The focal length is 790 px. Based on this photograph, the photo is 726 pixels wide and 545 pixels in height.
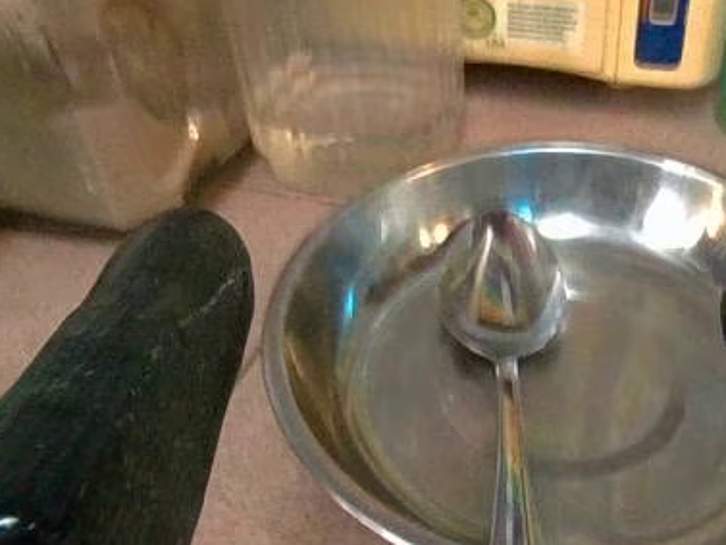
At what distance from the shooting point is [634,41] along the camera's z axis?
0.30 meters

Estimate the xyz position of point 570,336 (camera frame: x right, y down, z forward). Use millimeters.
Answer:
(65, 20, 236)

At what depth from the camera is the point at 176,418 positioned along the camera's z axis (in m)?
0.08

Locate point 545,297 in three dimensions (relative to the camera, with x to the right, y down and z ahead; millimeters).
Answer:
(58, 8, 239)

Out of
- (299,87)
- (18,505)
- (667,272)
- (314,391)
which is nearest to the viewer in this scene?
(18,505)

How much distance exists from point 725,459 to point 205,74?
208 mm

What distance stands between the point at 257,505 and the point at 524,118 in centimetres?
20.6

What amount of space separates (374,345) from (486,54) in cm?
15.9

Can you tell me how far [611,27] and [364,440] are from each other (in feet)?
0.64

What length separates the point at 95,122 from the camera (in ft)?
0.86

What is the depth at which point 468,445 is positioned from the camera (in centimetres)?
21.2

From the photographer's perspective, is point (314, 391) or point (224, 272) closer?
point (224, 272)

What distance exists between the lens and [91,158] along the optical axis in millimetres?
271

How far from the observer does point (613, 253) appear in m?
0.25

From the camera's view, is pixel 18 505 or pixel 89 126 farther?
pixel 89 126

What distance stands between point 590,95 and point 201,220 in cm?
28.2

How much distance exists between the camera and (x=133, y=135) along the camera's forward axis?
269mm

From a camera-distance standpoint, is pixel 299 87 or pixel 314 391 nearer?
pixel 314 391

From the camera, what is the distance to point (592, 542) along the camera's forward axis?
0.597ft

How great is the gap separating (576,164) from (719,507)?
0.12m

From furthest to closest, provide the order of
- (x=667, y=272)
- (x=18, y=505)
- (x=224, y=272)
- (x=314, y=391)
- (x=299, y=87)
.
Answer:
(x=299, y=87) → (x=667, y=272) → (x=314, y=391) → (x=224, y=272) → (x=18, y=505)

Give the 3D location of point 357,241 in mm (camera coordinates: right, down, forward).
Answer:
(-1, -10, 241)

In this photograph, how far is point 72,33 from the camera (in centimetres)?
24.1
